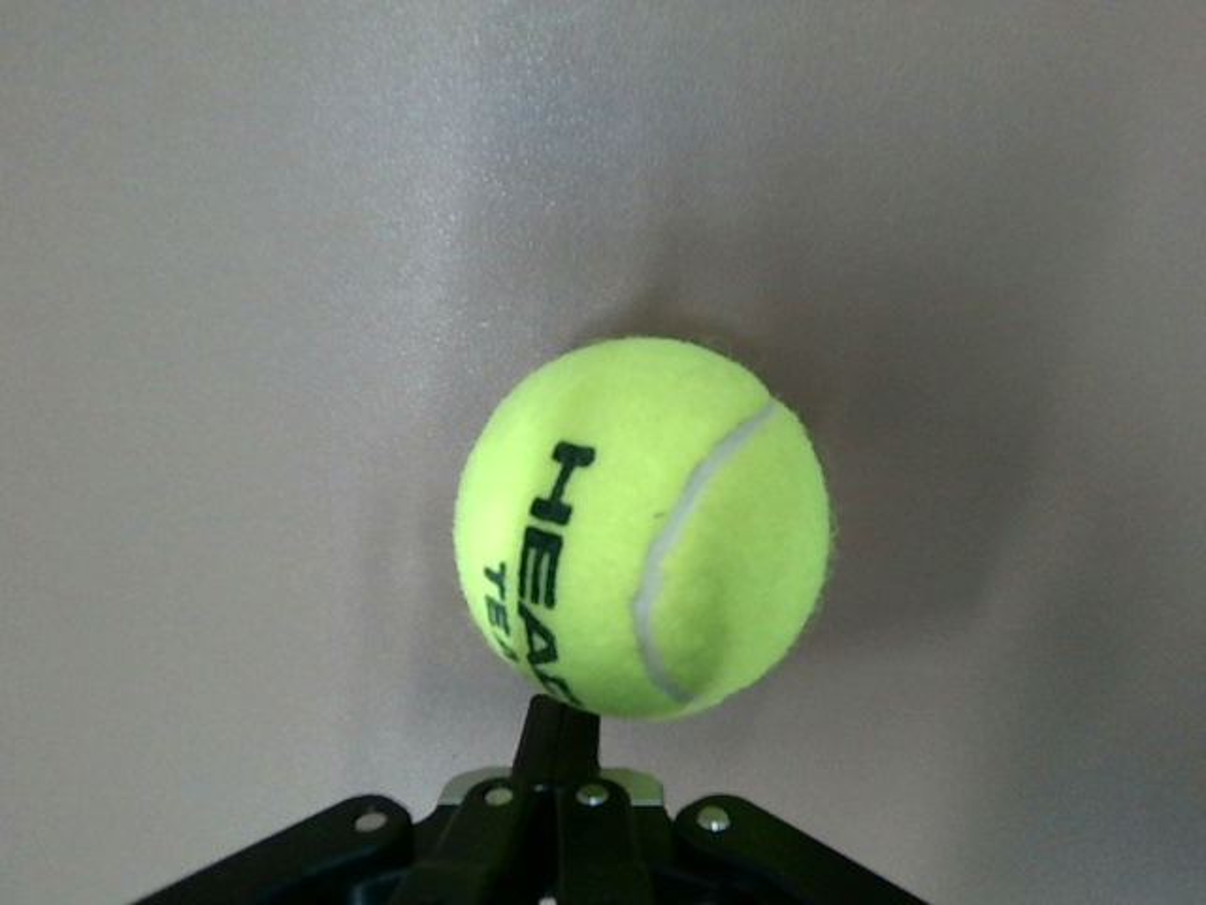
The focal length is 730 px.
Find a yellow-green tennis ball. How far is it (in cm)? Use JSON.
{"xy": [643, 528], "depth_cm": 10.9}
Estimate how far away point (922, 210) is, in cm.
13.7
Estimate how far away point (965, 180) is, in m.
0.135
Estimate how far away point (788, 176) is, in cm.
13.6
